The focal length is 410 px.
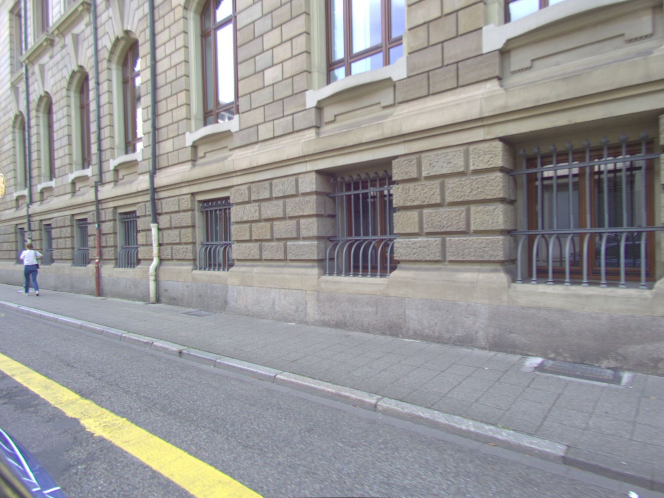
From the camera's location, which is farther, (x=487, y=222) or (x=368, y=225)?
(x=368, y=225)

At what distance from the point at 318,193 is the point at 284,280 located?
1.71 meters

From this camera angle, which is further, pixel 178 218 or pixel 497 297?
pixel 178 218

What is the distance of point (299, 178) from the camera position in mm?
7582

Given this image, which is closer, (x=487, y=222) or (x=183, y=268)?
(x=487, y=222)

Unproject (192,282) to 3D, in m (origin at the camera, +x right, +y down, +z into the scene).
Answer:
(-3.24, 0.77, 9.78)

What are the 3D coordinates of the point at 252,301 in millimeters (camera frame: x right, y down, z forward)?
(-1599, 1035, 8391)

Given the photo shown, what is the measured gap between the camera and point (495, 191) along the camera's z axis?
5183mm

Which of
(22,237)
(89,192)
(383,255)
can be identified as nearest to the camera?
(383,255)

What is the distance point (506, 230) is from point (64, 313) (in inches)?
415

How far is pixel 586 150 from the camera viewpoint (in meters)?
5.17

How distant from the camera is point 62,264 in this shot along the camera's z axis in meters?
15.7

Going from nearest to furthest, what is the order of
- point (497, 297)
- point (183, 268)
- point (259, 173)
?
point (497, 297)
point (259, 173)
point (183, 268)

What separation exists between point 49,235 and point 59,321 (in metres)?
9.62

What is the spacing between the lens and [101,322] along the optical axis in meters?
9.07

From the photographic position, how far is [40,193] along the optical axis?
1743cm

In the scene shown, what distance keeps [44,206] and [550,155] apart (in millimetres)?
18401

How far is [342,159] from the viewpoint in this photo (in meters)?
6.83

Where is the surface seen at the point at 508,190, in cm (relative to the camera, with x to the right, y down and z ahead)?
(224, -72, 517)

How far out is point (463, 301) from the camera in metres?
5.43

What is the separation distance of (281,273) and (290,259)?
1.06ft

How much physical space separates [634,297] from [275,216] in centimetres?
578

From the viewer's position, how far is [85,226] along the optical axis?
14722 mm
